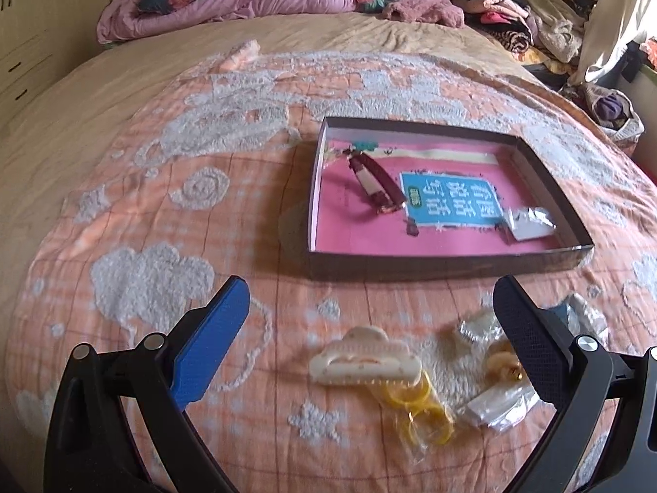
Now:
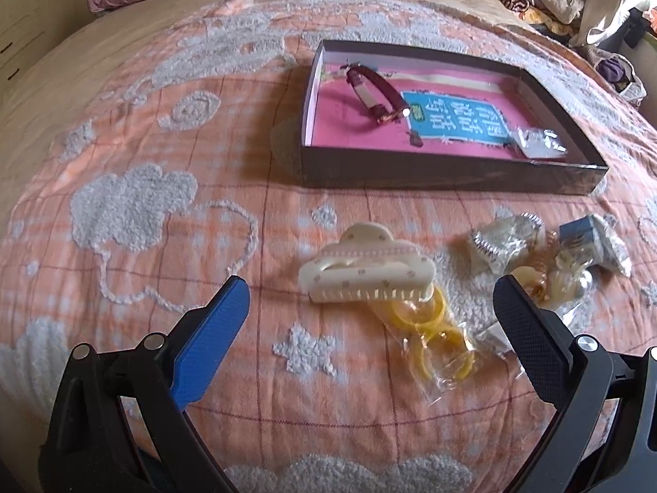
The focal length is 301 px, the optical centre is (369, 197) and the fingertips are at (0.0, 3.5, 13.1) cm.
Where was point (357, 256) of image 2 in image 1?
[357, 350]
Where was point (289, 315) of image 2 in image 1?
[300, 393]
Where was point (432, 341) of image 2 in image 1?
[418, 416]
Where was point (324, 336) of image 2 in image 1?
[330, 410]
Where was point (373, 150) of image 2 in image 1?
[372, 255]
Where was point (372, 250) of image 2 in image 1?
[370, 346]
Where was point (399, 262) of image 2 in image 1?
[392, 358]
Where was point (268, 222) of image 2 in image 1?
[280, 314]
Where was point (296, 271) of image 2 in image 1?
[306, 359]
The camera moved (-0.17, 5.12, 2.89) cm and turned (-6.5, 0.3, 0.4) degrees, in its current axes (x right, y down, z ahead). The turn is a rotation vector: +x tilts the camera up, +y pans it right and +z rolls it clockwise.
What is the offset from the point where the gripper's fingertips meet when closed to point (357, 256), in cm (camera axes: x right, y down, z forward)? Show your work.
Match in image 1: (357, 350)
Lens distortion: too large to triangulate
Estimated depth: about 17.1 cm
Right of the camera = (x - centre x) * depth / focal length = (357 - 369) * 17.1 / 301 = -0.7 cm
Down from the camera = (y - centre y) * depth / focal length = (256 - 197) * 17.1 / 301 = 3.4 cm
Offset = (right, down, depth) - fingertips = (-0.7, 3.4, 17.1) - (0.0, 3.5, 13.1) = (-0.7, -0.1, 4.0) cm
Between the fingers? no
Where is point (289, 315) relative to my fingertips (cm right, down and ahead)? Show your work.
Match in image 1: (300, 393)
Lens distortion: too large to triangulate
Estimated depth: about 16.6 cm
Right of the camera: about -4.8 cm
Down from the camera: about 7.1 cm
Offset = (right, down, depth) - fingertips = (-4.8, 7.1, 16.6) - (0.0, 3.5, 13.1) = (-4.8, 3.6, 3.5) cm
Between the fingers? no
